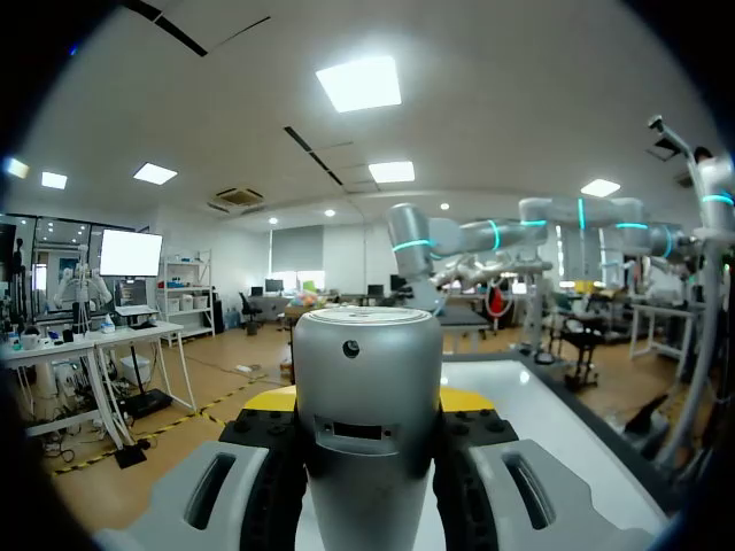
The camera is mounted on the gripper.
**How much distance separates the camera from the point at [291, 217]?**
4.94 meters

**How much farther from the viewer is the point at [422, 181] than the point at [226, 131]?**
1.85 meters

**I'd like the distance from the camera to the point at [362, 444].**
0.07 meters

